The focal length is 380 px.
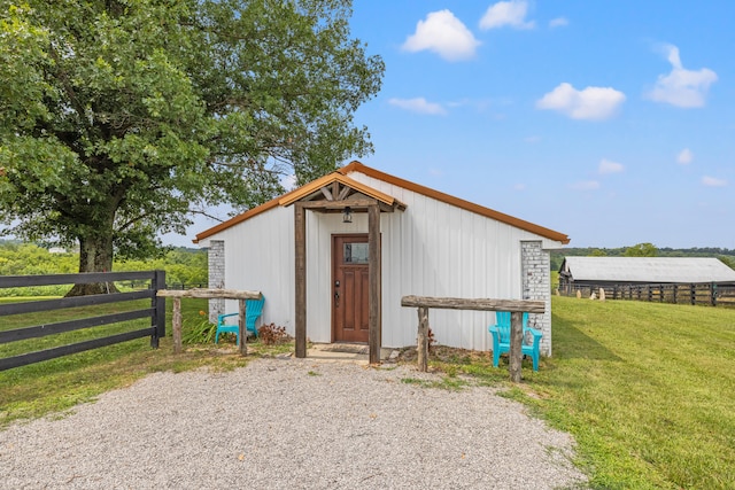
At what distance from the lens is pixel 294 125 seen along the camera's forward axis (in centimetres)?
1381

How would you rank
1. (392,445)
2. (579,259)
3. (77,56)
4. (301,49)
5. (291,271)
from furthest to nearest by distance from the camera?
(579,259), (301,49), (77,56), (291,271), (392,445)

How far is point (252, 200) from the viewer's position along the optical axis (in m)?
13.6

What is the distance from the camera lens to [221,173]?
13.5 m

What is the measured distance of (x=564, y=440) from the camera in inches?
143

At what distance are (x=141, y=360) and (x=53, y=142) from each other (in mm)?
6865

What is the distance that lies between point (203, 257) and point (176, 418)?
32054 millimetres

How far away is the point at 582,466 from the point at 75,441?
4.58m

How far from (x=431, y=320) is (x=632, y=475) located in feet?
14.4

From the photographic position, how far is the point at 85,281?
20.0 feet

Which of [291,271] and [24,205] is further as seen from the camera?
[24,205]

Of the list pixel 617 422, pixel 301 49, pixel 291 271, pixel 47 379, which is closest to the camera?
pixel 617 422

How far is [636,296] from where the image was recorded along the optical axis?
21.8 meters

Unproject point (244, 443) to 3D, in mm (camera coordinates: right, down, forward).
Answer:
(-1139, 1833, 3510)

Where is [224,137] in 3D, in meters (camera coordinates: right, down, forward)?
(-4.76, -3.60, 12.67)

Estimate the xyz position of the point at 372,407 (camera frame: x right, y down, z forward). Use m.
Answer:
(0.06, 1.87, 4.37)

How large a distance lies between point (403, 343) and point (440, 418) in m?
3.31

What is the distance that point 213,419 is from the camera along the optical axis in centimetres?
407

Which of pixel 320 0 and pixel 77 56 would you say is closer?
pixel 77 56

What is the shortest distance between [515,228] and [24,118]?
477 inches

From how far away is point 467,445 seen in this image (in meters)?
3.47

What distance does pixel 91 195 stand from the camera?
36.4 feet
